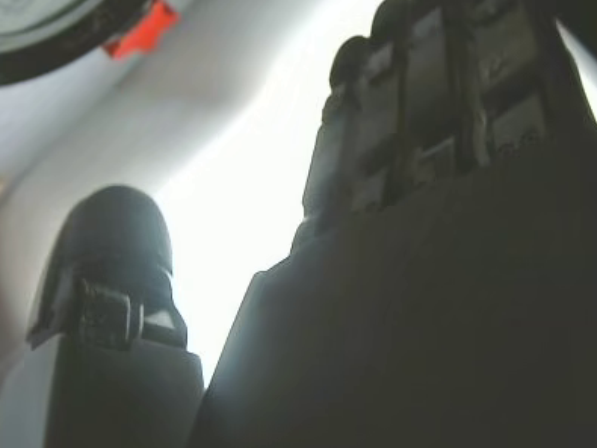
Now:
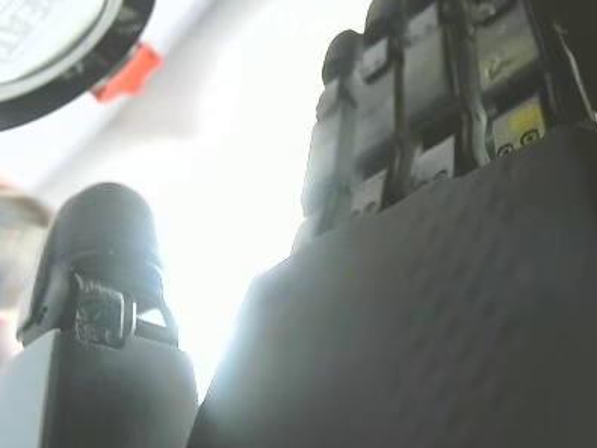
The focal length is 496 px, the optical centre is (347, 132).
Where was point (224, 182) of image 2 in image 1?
[239, 149]
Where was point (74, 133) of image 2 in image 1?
[85, 90]
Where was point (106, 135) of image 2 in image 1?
[118, 93]
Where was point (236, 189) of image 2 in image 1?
[251, 157]
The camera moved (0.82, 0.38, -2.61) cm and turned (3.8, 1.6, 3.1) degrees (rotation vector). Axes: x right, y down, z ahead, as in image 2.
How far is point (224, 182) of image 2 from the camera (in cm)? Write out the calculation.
Match in image 1: (239, 149)
Lens distortion: small
Corrected for the turn = (239, 149) rotated by (-3.8, -1.6, -3.1) degrees = (226, 189)
Disparity in y = 189 - 182 = 7 px, too small to triangulate
Depth ≈ 49.0 cm
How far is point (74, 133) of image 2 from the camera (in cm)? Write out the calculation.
Match in image 1: (85, 90)
Lens distortion: small
Corrected for the turn = (85, 90) rotated by (-3.8, -1.6, -3.1) degrees = (67, 137)
Disparity in x = 67 - 74 = -7 px, too small to triangulate
Depth ≈ 43.9 cm
